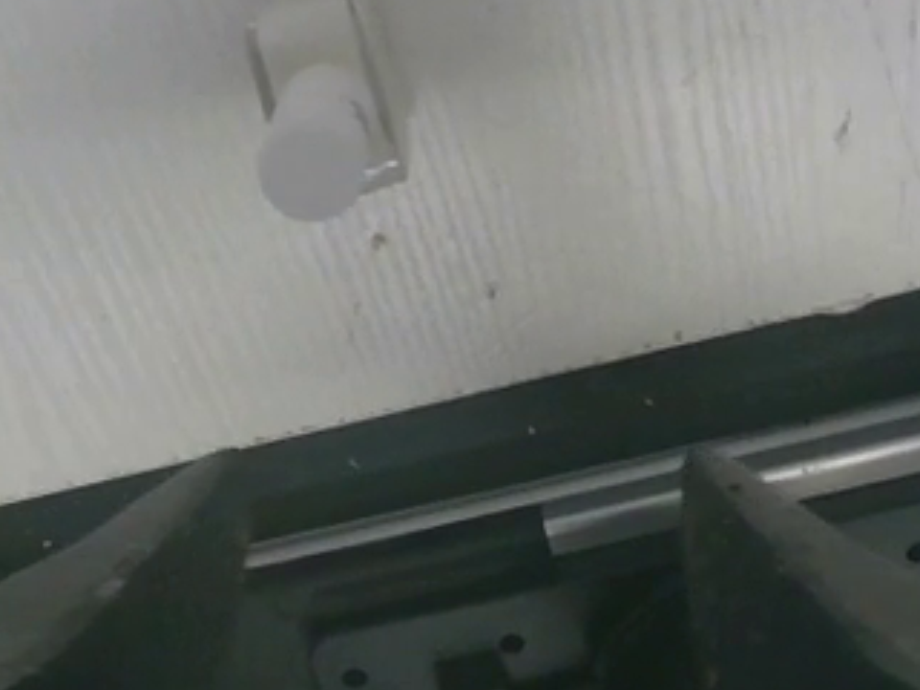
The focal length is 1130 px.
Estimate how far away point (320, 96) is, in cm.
16.9
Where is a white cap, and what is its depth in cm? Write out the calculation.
Pixel: (317, 150)
Edges: (263, 142), (369, 142)
Apparent size = 369 - 263 = 106 px
True size ~ 1.5 cm
Distance from the camera = focal length * true size / apparent size = 1130 * 1.5 / 106 = 16.0 cm
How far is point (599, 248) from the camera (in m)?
0.235
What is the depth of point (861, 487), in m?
0.264
